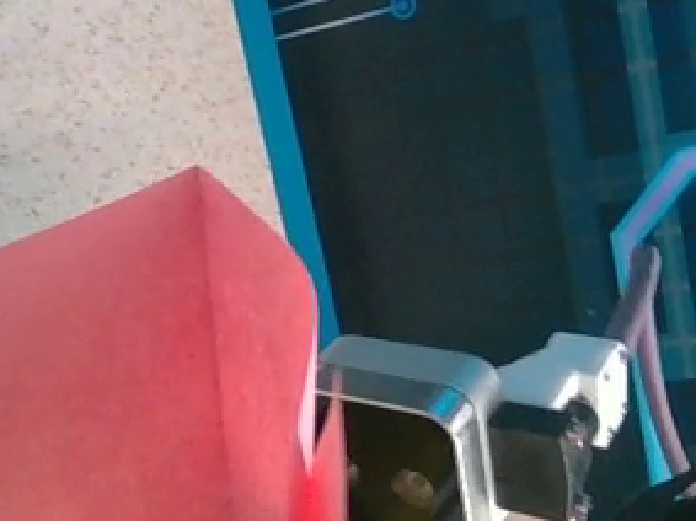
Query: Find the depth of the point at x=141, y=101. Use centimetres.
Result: Maybe 50.9 centimetres.
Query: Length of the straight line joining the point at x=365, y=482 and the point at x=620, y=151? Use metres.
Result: About 0.488 metres apart.
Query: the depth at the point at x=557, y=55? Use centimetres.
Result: Roughly 64.2 centimetres.
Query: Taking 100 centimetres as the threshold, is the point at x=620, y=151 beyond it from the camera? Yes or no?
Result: no
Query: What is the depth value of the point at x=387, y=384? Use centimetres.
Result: Estimated at 19.6 centimetres.
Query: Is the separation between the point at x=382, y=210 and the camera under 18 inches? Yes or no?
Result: no
